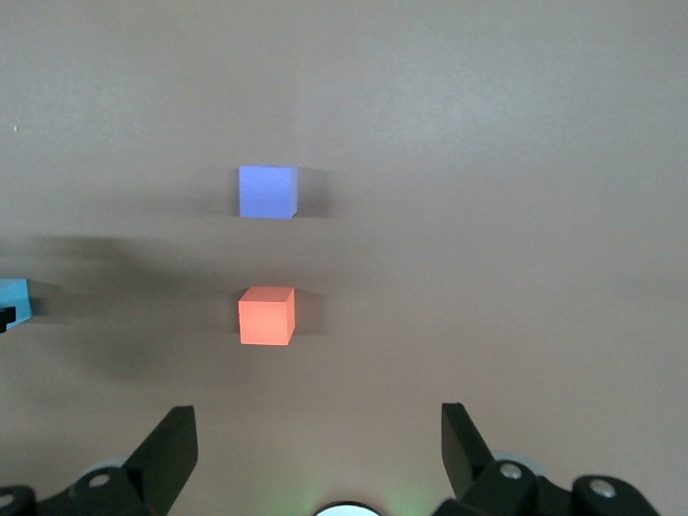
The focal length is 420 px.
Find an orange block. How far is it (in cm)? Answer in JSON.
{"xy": [267, 314], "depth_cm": 53.1}
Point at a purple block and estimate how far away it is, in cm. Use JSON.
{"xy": [267, 192], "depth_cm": 48.8}
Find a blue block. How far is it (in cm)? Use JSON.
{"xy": [13, 302], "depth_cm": 57.3}
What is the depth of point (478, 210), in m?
0.545
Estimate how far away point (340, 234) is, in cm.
56.2
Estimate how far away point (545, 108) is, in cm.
50.8
